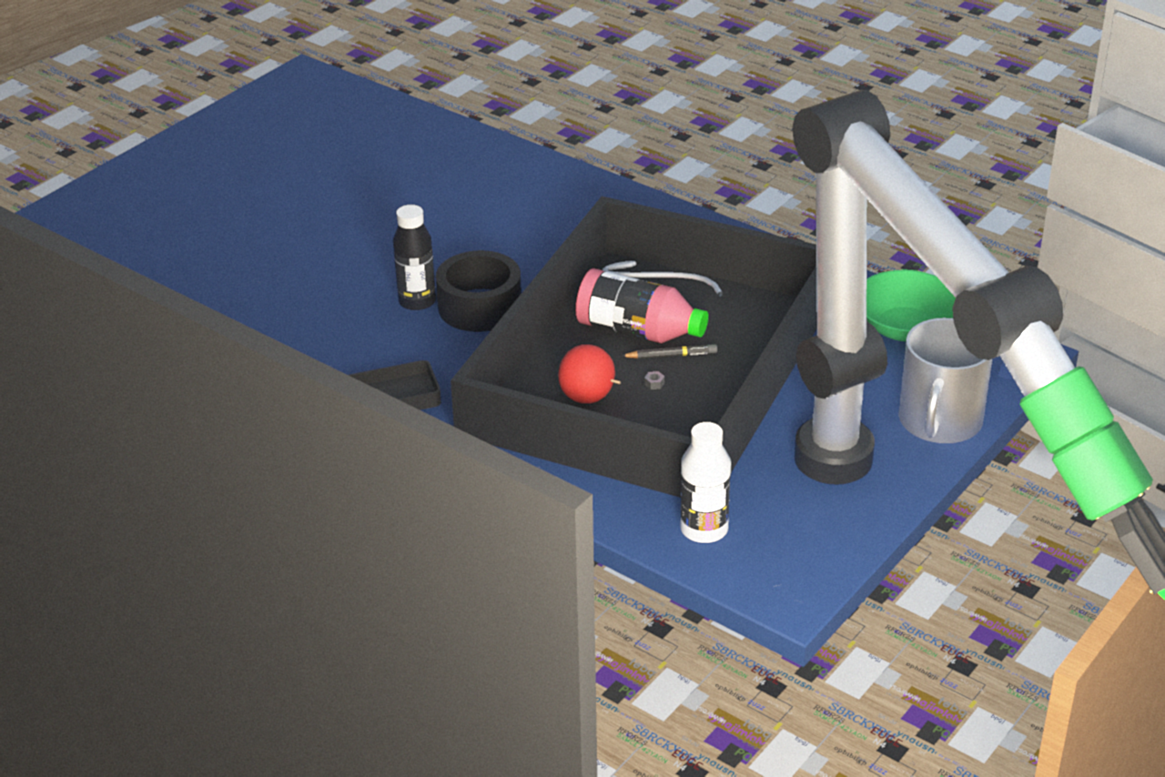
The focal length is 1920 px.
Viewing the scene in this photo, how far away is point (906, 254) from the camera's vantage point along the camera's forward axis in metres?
3.961

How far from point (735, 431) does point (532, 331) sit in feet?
1.018

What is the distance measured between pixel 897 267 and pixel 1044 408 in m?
2.337

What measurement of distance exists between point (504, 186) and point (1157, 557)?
45.16 inches

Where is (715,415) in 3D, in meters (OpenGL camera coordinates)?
(0.147, -0.030, -2.109)

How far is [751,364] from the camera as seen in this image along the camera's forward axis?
2181 mm

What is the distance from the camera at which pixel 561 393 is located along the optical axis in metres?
2.145

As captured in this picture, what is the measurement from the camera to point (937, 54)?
4.640m

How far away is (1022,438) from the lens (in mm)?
3482

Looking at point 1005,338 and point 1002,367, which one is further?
point 1002,367

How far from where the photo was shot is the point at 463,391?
205.0cm

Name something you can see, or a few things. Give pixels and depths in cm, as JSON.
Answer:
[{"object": "pencil", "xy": [673, 351], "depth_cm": 219.0}]

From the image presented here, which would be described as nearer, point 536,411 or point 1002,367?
point 536,411

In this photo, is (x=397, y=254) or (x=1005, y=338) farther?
(x=397, y=254)

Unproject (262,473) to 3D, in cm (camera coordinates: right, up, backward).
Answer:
(-26.3, -7.0, -157.8)

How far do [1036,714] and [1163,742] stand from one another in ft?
3.028

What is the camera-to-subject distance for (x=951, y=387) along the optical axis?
2.022 m

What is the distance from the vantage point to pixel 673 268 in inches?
91.96
